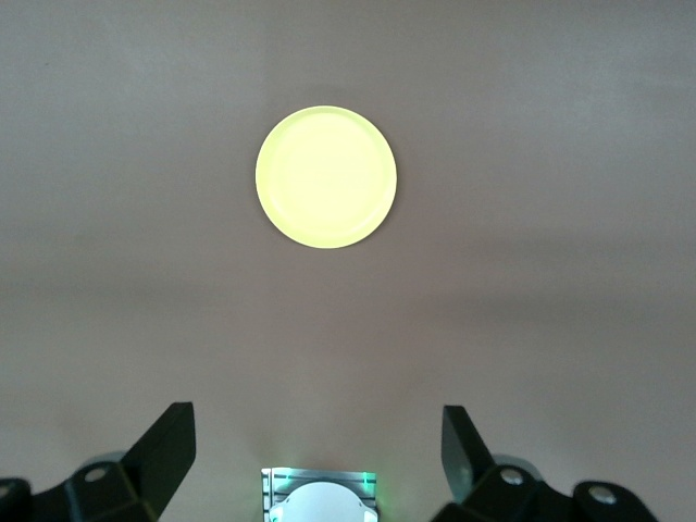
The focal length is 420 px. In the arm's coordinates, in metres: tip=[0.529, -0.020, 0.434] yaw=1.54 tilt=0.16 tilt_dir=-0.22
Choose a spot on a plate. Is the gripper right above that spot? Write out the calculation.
Plate: pixel (327, 177)
Going straight down, the gripper lands at: (348, 221)
Gap right in the image ≈ -0.027 m
Gap up in the image ≈ 0.060 m
Image right, in the arm's axes = (cos(yaw), sin(yaw)) = (cos(1.54), sin(1.54)) = (0.031, 1.000)
Image up, in the arm's axes = (-sin(yaw), cos(yaw)) = (-1.000, 0.031)
Move = gap right * image right + gap up * image up = -0.027 * (0.031, 1.000) + 0.060 * (-1.000, 0.031) = (-0.061, -0.025) m
Goal = tip + move = (0.529, -0.020) + (-0.061, -0.025) = (0.468, -0.045) m
Length of the move = sqrt((-0.061)^2 + (-0.025)^2) = 0.066 m
Lined up (within 0.02 m)? 0.066 >= 0.02, so no
